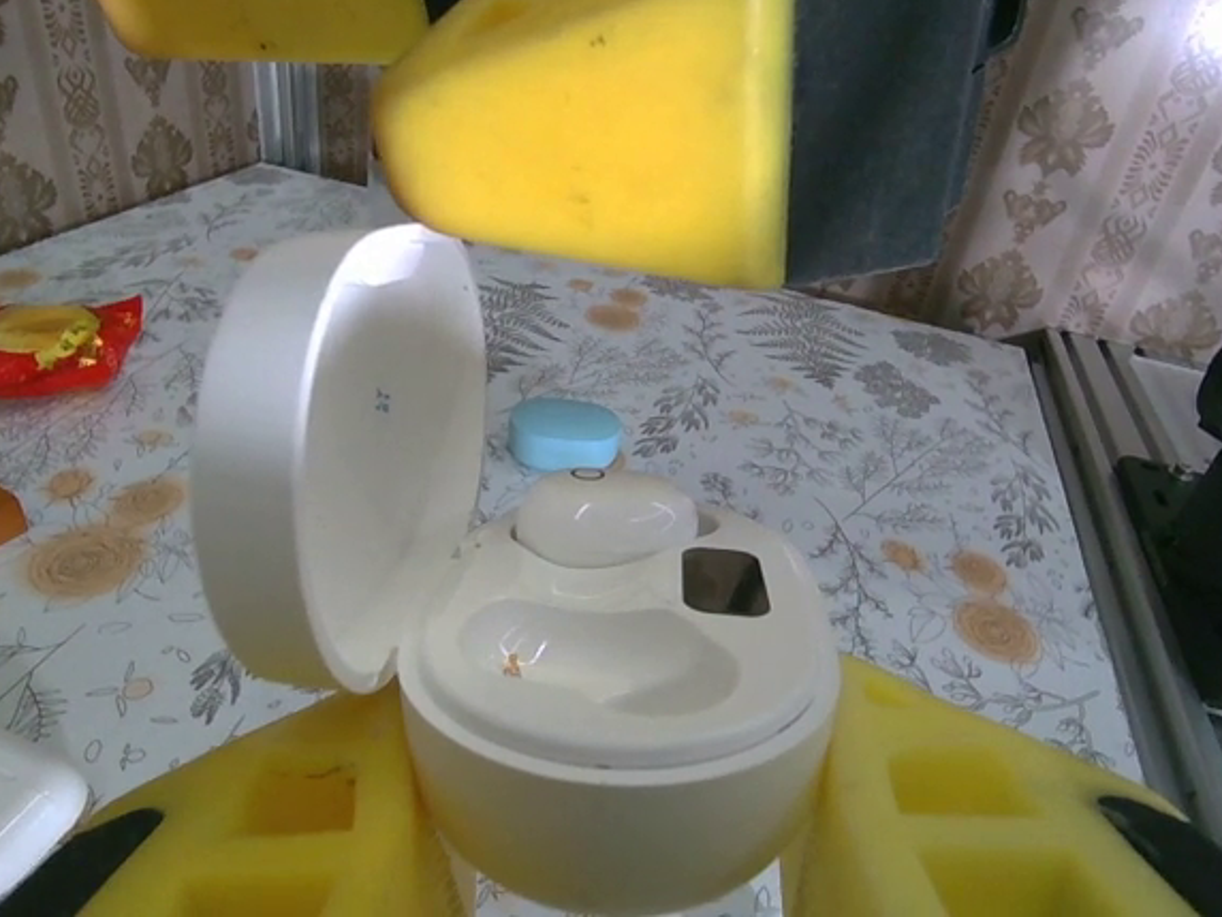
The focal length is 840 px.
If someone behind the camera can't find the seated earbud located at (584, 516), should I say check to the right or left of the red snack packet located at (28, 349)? right
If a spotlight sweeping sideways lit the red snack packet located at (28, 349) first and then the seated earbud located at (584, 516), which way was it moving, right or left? right
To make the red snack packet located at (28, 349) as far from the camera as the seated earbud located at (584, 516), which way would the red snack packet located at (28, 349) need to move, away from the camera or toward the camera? toward the camera
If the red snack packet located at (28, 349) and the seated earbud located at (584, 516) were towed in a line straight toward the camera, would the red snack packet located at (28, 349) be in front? no
